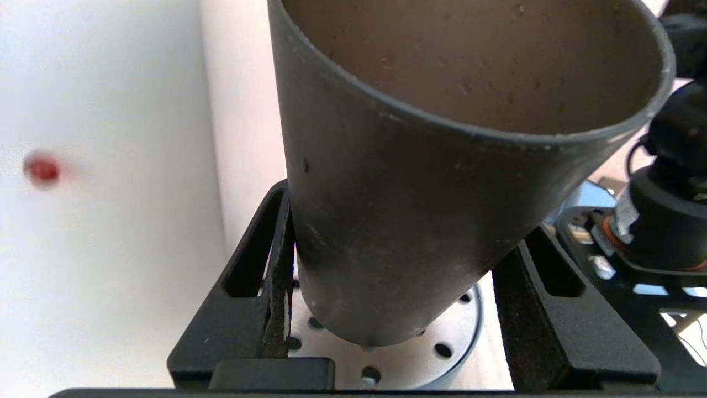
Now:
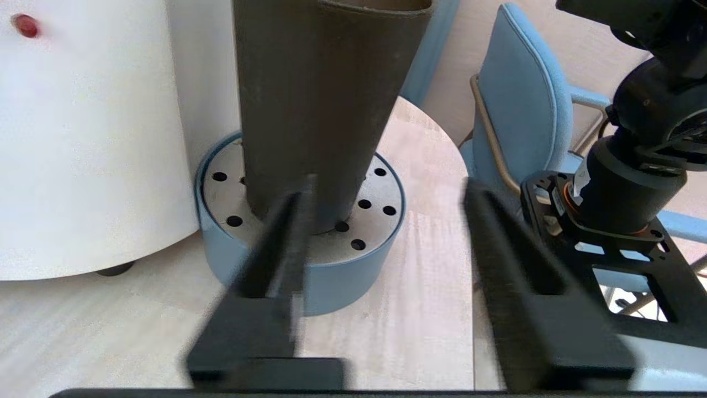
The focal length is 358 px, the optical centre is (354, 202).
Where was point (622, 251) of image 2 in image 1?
[685, 289]
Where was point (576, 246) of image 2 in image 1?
[635, 289]
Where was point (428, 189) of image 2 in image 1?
hidden
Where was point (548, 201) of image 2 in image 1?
[589, 240]
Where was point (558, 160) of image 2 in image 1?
[577, 190]
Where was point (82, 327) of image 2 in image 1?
out of view
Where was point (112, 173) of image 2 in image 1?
[143, 311]
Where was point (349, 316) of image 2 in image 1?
out of view
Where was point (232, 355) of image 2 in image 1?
on the gripper
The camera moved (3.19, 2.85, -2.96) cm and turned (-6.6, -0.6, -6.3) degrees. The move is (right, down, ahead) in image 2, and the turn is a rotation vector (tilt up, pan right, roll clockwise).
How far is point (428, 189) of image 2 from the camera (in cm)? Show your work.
In image 1: hidden, so can't triangulate
Depth ≈ 32.5 cm
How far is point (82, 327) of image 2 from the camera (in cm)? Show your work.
In image 1: out of view, so can't triangulate
Depth ≈ 18.8 cm
